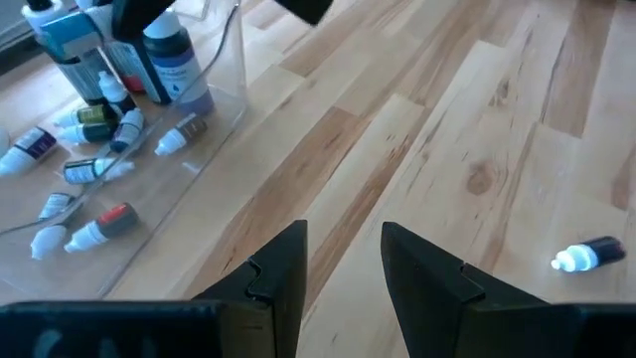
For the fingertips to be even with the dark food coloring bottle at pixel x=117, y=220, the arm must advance twelve centimetres.
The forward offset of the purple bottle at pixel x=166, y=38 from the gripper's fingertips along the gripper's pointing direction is sixteen centimetres.
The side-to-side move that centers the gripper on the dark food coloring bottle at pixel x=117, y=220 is sixteen centimetres to the left.
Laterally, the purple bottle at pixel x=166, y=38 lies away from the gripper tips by thirteen centimetres to the left.
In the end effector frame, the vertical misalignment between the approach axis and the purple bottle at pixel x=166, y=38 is seven centimetres up.
